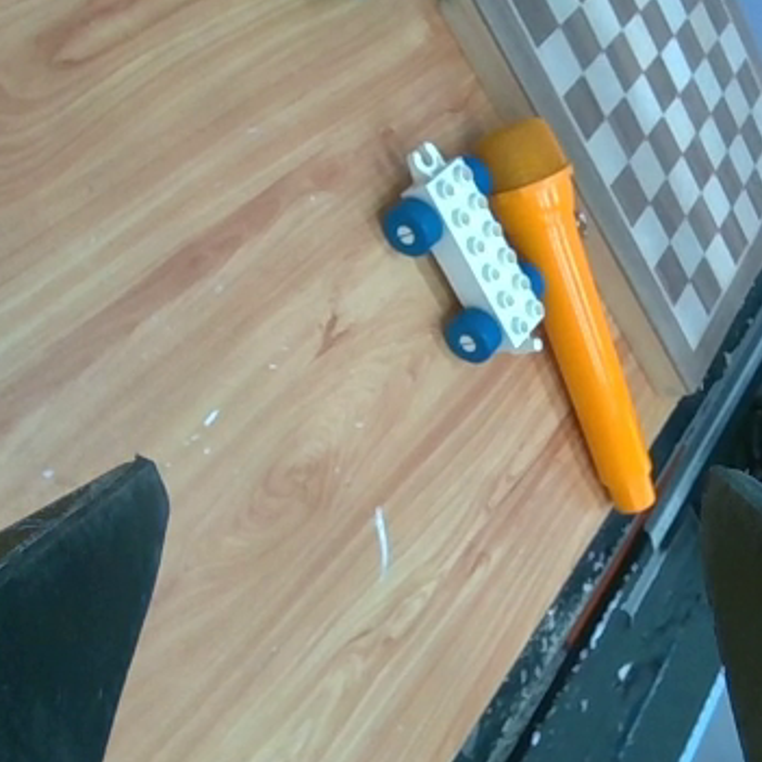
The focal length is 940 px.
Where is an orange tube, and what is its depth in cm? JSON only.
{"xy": [524, 159], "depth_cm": 48.2}
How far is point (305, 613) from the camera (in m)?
0.41
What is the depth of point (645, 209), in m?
0.58
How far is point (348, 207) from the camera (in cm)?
44.7
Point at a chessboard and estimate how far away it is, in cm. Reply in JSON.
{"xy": [593, 18], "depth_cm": 56.6}
